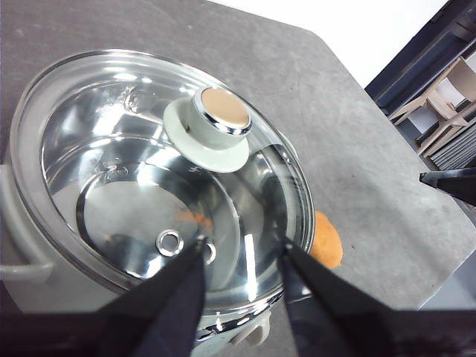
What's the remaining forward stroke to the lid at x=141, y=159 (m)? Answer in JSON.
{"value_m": 0.224}
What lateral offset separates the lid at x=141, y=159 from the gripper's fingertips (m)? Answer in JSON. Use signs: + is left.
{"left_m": 0.107}
